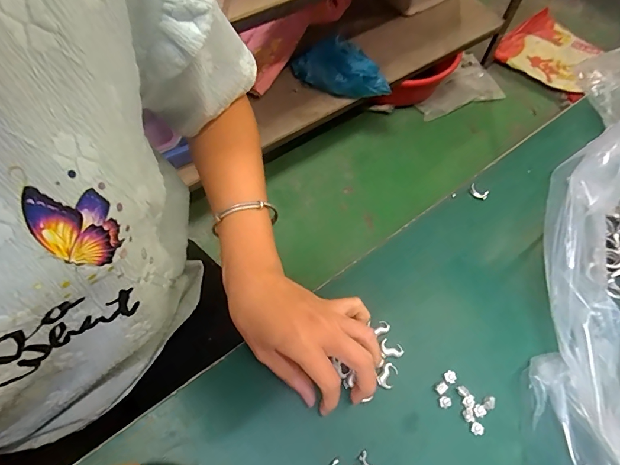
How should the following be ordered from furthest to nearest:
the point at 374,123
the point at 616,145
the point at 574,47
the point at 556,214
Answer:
the point at 574,47, the point at 374,123, the point at 556,214, the point at 616,145

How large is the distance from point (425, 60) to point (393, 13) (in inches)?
8.46

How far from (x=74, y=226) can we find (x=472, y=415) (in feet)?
1.023

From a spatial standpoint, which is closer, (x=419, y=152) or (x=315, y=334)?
(x=315, y=334)

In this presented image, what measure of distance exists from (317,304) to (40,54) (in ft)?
0.744

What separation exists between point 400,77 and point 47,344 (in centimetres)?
141.2

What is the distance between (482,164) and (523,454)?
1155mm

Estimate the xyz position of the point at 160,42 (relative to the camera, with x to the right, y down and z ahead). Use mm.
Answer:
(-99, -126, 250)

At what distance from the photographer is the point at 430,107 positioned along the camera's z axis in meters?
1.413

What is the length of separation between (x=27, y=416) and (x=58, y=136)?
245mm

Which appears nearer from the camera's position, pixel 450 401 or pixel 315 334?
pixel 315 334

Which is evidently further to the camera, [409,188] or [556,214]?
[409,188]

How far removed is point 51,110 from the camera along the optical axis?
17.6 centimetres

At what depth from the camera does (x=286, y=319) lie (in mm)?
278

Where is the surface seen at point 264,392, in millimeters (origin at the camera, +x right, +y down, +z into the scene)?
(-37, 130, 307)

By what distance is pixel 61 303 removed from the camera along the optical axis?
0.206 metres

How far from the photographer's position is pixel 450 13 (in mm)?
1383

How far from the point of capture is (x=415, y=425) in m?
0.300

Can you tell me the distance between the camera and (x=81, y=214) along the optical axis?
0.620 ft

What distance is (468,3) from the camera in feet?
4.467

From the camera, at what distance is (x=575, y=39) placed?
156.5 centimetres

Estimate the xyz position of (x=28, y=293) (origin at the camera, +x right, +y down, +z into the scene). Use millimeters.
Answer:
(-135, 29, 181)

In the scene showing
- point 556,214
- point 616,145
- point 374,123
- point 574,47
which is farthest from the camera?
point 574,47
